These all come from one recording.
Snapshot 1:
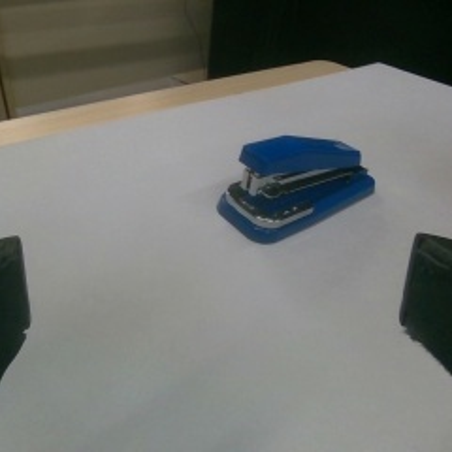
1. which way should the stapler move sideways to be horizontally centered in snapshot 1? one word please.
left
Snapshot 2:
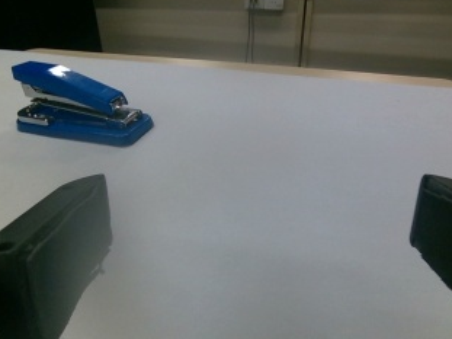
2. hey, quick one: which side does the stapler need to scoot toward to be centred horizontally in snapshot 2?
right
